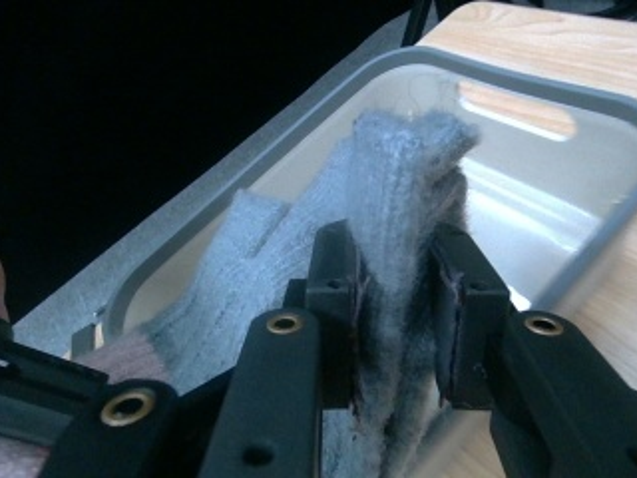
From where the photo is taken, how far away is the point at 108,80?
692mm

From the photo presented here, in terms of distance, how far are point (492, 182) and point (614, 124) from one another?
0.324 ft

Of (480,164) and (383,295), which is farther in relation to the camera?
(480,164)

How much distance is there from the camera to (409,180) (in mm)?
91

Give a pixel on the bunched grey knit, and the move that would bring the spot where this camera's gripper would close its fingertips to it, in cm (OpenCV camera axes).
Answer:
(401, 170), offset (0.2, -2.1, -2.0)

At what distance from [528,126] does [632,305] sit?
117 millimetres

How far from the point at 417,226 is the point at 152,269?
22.1 centimetres

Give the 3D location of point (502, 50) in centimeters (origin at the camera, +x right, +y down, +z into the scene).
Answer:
(17.0, -17.3, 38.6)

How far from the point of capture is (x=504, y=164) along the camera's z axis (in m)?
0.29

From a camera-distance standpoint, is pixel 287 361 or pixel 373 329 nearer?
pixel 287 361

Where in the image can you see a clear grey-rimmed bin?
(636, 130)

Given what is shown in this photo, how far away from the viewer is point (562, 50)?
0.36 meters

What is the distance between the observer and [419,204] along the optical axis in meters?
0.09

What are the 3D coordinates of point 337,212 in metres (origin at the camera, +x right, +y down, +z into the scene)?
(0.007, -0.009, 0.146)

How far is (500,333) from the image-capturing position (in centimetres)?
7.0

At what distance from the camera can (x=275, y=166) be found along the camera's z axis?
0.29m

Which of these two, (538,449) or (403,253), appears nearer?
(538,449)

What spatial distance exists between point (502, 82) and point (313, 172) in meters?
0.13

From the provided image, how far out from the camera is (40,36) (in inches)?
24.70
